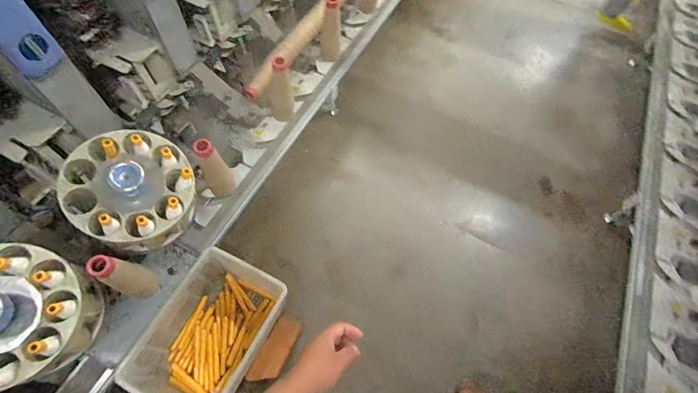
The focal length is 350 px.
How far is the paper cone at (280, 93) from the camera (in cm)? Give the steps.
Edges: (276, 56), (285, 121)
Physical size ≈ 19.4 cm
Size in the image = √((285 − 276)² + (121 − 56)²) = 66 px
Distance = focal length × physical size ÷ size in the image = 350 × 19.4 ÷ 66 = 102.9 cm
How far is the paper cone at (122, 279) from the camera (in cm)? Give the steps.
Edges: (85, 267), (159, 287)
Physical size ≈ 16.0 cm
Size in the image = √((159 − 85)² + (287 − 267)²) = 77 px
Distance = focal length × physical size ÷ size in the image = 350 × 16.0 ÷ 77 = 72.7 cm
